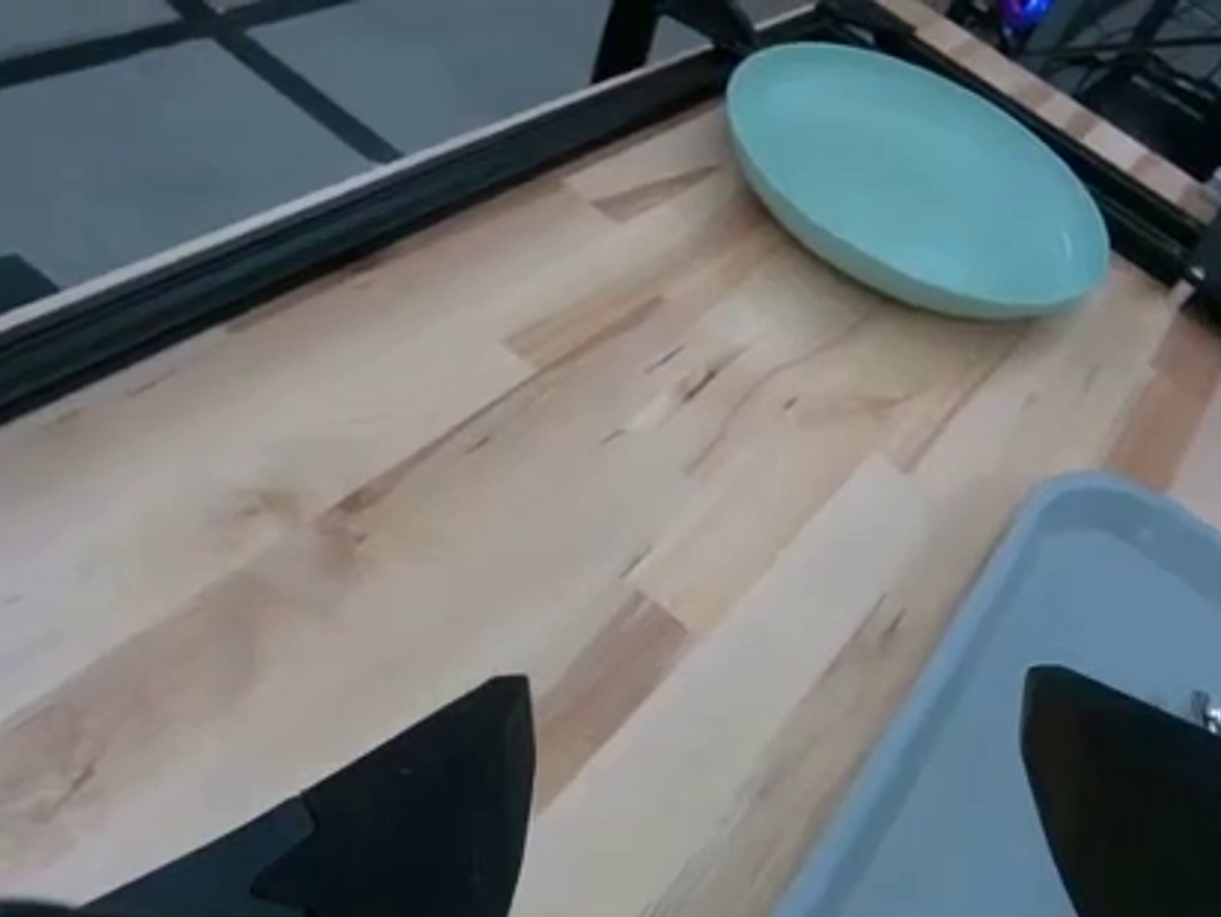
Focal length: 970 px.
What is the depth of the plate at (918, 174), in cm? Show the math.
Physical span ≈ 24.8 cm
Edges: (724, 92), (1100, 279)
Apparent span = √((1100 - 724)² + (279 - 92)²) = 420 px
Depth = focal length × physical span / apparent span = 970 × 24.8 / 420 = 57.3 cm
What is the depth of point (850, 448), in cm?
45.9
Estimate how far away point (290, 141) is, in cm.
187.2
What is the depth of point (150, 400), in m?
0.35
